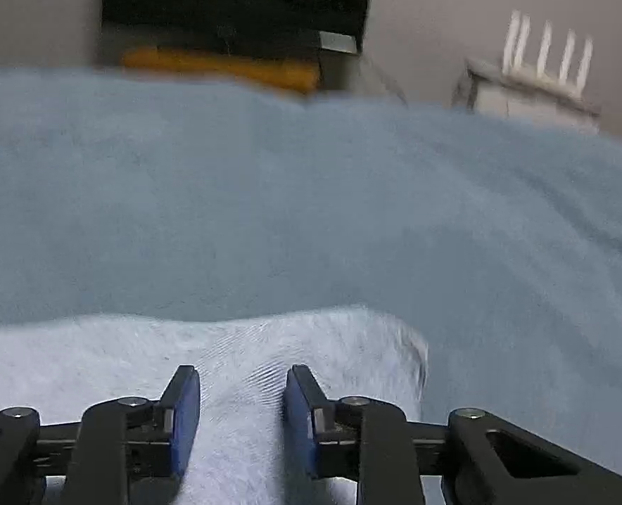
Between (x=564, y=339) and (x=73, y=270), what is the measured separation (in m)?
0.220

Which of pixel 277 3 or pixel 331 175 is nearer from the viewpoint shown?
pixel 331 175

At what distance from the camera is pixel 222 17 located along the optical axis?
130.2 cm

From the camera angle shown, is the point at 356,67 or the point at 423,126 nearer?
the point at 423,126

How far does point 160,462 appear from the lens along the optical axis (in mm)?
90

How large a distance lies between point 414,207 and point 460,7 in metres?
1.269

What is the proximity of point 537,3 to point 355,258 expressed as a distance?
1.417 m

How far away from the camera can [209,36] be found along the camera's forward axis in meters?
1.339

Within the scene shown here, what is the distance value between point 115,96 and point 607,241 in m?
0.390

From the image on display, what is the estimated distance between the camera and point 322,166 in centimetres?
34.1

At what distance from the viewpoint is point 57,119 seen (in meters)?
0.337

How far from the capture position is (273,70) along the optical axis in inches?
49.73

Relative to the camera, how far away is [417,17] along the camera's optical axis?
53.57 inches

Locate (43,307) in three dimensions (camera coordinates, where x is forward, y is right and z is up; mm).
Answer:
(185, -103, -21)

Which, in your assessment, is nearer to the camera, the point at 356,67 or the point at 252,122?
the point at 252,122

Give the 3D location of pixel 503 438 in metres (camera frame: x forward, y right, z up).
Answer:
(0.086, 0.035, -0.033)

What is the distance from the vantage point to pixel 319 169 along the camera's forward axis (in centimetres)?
33.8

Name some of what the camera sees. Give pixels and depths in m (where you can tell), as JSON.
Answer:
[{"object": "white router", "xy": [546, 60], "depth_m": 1.326}, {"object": "garment", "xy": [29, 383]}, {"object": "blanket", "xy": [240, 200]}]
